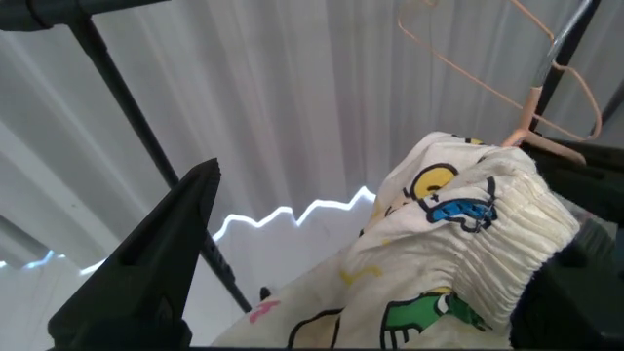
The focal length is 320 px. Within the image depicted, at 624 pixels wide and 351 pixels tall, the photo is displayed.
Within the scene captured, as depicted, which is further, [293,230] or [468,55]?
[293,230]

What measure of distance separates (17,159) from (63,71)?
0.403 metres

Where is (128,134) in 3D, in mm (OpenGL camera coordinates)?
(-630, 144, -1096)

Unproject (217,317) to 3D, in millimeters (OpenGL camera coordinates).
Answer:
(-361, -557, -1241)

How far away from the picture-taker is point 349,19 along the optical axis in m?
0.968

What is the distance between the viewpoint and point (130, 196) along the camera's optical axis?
1310mm

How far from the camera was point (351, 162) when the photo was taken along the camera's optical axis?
146.6 cm

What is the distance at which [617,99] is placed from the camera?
1.328 meters

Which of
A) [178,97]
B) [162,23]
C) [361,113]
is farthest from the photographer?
[361,113]

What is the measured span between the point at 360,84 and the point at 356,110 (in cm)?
11.8

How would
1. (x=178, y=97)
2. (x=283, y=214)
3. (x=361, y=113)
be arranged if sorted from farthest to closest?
1. (x=283, y=214)
2. (x=361, y=113)
3. (x=178, y=97)

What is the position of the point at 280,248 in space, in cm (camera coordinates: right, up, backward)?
(-13.2, -32.6, -142.8)

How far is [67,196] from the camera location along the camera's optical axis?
1220 millimetres

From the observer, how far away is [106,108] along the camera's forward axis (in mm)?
1014

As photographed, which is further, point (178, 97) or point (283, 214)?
point (283, 214)

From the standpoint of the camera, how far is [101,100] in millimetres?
991

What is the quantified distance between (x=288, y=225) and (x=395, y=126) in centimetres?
66.5

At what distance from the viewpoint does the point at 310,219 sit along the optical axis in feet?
4.956

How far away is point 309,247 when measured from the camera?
4.623ft

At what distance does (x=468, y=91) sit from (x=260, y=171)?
92.0cm

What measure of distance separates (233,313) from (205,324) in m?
0.114

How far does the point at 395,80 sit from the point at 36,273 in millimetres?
1771

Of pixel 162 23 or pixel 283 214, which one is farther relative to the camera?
pixel 283 214
